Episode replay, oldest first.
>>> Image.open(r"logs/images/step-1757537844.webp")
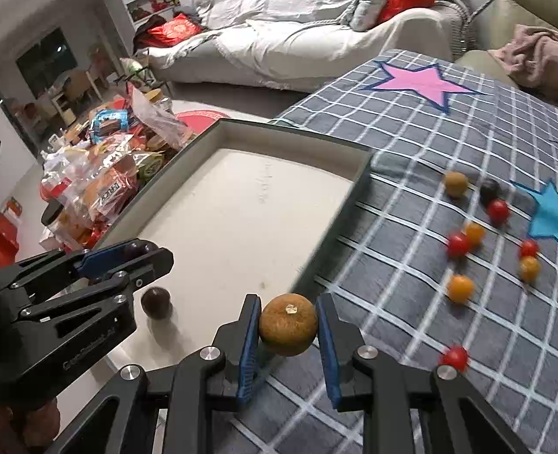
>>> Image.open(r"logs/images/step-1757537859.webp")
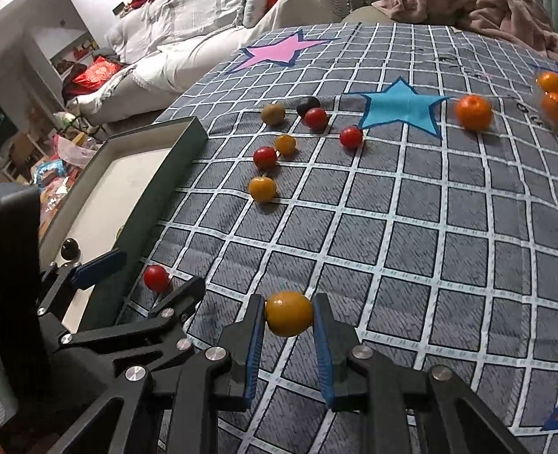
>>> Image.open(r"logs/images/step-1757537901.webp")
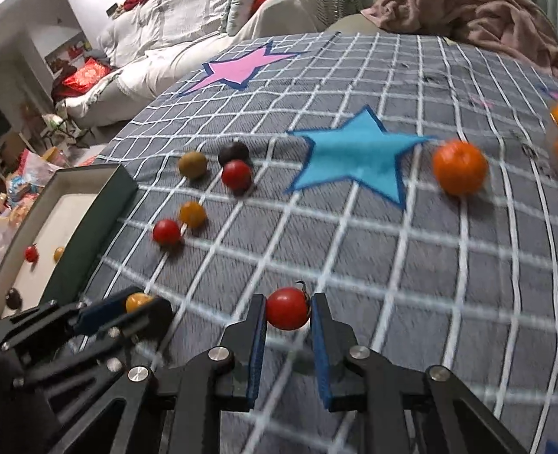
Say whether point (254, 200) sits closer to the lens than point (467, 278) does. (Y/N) N.
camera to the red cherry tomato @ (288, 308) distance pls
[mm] 110 mm.
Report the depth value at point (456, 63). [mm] 264 mm.
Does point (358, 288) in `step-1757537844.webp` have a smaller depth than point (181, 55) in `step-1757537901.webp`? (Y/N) Y.
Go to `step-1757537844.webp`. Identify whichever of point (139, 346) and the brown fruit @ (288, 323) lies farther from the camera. Point (139, 346).
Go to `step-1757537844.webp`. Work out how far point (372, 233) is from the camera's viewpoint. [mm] 224 mm.
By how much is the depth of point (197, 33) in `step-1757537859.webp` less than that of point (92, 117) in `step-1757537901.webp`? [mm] 338 mm.
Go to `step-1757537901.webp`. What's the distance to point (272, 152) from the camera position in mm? 220 mm.
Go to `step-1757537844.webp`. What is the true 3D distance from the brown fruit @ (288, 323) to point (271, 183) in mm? 201 mm.
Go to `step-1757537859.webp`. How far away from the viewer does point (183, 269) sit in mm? 211 mm.
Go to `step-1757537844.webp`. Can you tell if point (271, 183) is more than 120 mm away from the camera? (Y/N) Y.
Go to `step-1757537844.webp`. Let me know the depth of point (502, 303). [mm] 153 mm.
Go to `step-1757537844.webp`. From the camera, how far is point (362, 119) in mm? 332 mm.
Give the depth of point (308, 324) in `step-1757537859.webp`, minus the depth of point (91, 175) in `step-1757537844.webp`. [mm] -427 mm.
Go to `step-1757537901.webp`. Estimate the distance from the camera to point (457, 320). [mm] 110 mm.
